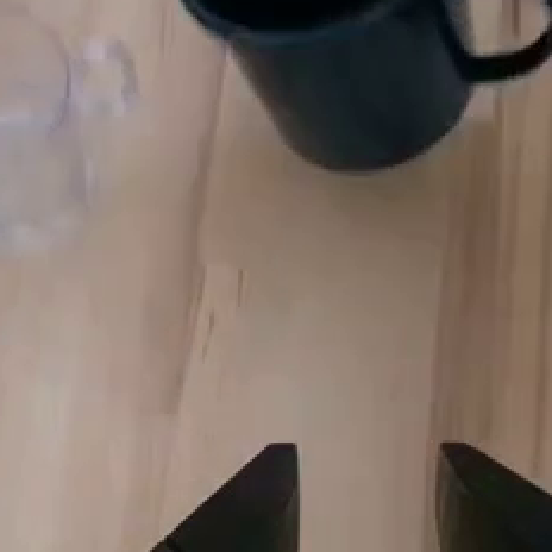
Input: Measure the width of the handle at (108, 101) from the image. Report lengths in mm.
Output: I'd say 28 mm.
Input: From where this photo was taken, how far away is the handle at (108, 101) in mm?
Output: 360 mm.
